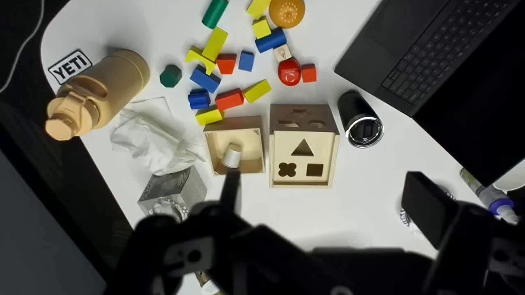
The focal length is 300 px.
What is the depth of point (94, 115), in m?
0.483
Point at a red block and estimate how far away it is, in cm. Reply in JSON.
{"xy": [228, 99], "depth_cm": 67.4}
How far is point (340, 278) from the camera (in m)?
0.074
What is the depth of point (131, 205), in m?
0.894
